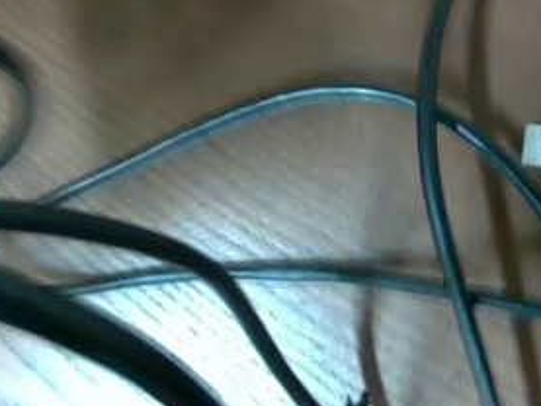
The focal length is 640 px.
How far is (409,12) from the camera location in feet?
0.575

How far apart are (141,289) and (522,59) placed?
126mm

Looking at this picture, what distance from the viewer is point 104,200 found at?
0.201 meters

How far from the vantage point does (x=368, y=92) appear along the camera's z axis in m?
0.176

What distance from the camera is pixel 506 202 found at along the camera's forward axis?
166 mm

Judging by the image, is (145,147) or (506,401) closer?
(506,401)

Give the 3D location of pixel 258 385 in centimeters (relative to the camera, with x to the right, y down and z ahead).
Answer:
(-0.4, 5.4, 18.4)

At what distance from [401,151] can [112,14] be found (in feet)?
0.327

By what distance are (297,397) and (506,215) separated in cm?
7.6

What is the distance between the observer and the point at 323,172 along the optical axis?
0.180m

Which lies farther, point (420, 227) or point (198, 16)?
point (198, 16)

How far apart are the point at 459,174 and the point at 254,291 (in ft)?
0.216

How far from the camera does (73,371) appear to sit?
0.202 metres

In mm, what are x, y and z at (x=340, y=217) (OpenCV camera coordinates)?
(20, 4, 179)

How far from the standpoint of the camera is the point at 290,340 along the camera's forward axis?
0.182 metres

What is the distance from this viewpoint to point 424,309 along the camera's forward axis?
0.171 meters

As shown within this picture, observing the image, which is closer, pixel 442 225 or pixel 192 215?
pixel 442 225

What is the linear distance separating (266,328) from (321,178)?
46 mm

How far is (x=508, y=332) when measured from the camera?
16.5 cm

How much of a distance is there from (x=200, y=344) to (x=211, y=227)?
3.6cm

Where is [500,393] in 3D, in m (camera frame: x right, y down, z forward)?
(0.061, 0.050, 0.165)
